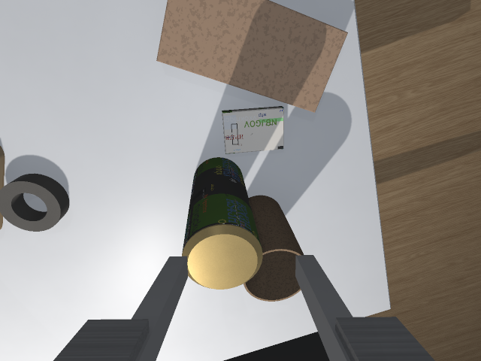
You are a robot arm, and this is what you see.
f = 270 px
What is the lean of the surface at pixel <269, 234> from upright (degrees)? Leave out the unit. 0
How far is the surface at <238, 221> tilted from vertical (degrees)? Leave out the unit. 0
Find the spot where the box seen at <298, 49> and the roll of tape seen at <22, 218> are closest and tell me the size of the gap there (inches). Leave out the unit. 6.4
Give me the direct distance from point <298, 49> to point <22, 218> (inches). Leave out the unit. 12.2
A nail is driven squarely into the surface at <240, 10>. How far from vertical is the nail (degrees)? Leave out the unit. 0
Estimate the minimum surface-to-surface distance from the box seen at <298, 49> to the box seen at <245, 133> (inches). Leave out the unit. 0.2
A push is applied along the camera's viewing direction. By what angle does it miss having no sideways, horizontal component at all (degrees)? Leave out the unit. 25
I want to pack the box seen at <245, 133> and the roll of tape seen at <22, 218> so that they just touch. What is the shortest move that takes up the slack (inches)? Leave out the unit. 6.8
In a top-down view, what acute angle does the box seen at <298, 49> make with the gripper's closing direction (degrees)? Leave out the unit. 18
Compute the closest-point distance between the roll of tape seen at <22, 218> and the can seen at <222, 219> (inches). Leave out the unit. 5.2
